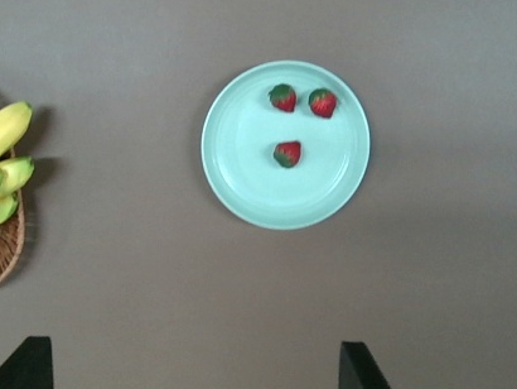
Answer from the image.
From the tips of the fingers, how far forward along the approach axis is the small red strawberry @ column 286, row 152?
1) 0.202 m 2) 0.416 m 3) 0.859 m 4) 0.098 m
2
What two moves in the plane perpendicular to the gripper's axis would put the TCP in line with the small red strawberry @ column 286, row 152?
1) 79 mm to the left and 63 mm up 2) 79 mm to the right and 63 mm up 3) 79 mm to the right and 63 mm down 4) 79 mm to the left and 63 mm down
2
